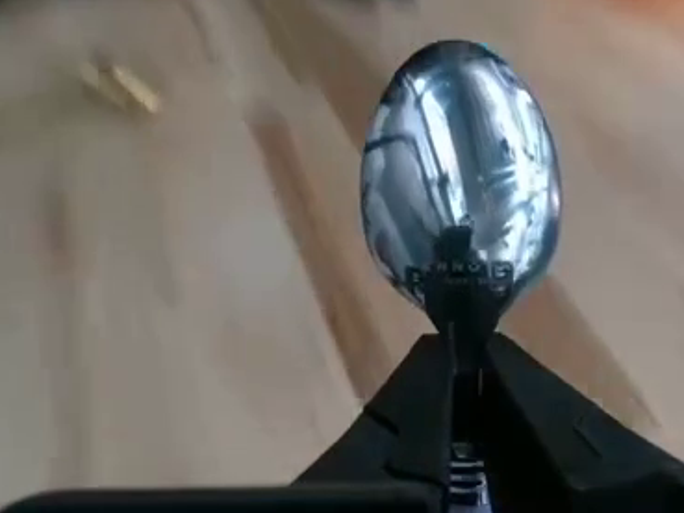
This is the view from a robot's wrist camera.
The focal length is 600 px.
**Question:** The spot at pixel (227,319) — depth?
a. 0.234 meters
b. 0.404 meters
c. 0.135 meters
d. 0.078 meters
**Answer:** a.

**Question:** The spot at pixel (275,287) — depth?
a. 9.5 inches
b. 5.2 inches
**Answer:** a.

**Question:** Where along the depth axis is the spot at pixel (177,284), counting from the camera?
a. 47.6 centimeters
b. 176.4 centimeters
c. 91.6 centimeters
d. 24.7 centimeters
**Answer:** d.

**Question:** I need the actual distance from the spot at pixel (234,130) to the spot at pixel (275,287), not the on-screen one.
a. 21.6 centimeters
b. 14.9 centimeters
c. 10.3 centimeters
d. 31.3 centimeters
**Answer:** c.

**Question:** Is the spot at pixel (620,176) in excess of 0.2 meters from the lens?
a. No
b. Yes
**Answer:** b.

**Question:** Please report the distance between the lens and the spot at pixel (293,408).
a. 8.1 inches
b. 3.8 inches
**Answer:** a.

